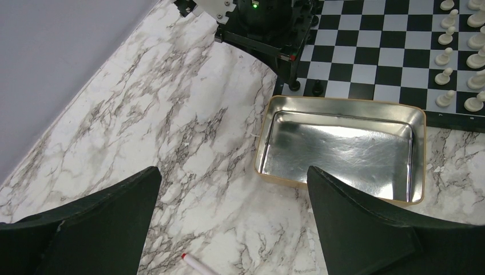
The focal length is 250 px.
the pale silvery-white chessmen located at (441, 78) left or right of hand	Right
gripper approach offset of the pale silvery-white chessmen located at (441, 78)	18 cm
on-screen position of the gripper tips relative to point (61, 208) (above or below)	Above
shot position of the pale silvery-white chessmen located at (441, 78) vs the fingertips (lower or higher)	Higher
